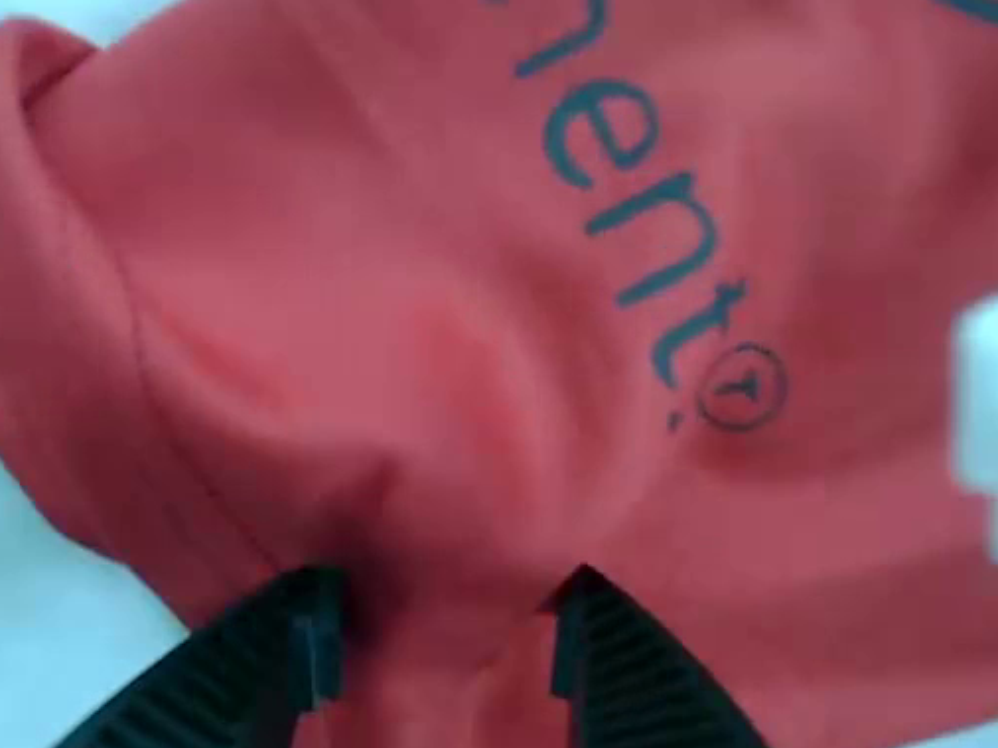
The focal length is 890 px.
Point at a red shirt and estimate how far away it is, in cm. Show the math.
Location: (405, 293)
Opposite edges: (4, 461), (951, 461)
Size in pixels = 951 - 4 = 947 px
True size ≈ 13.7 cm
Distance = focal length × true size / size in pixels = 890 × 13.7 / 947 = 12.9 cm
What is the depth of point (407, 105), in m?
0.109
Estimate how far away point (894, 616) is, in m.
0.139
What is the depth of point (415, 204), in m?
0.113
